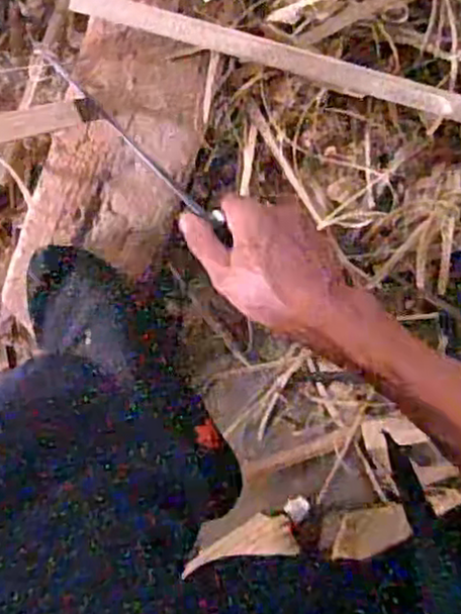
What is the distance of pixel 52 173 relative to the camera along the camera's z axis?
570mm

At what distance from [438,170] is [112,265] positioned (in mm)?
271

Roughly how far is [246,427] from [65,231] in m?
0.231

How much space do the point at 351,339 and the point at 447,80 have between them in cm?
22.3

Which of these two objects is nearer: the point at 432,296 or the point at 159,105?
the point at 159,105

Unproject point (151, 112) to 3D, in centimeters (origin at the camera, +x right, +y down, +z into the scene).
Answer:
(-6.4, -15.6, 55.3)

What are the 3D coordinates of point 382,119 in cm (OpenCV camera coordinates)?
(12.2, -15.0, 56.1)

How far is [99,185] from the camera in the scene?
0.569 metres

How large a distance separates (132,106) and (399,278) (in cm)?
26.1

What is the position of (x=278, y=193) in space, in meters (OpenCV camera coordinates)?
(0.040, -0.095, 0.584)

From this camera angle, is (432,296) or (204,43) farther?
(432,296)

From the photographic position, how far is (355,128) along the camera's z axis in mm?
566

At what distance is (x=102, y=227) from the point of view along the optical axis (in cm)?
57.4

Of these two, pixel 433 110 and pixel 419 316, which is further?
pixel 419 316

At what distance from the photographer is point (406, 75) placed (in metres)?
0.544

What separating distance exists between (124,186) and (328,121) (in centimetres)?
17.3

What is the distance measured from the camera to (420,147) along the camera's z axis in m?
0.567

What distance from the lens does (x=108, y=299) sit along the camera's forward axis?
55.8cm

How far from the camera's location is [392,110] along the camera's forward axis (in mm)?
557

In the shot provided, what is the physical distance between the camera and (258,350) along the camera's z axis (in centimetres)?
63.8

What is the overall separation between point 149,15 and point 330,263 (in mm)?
251
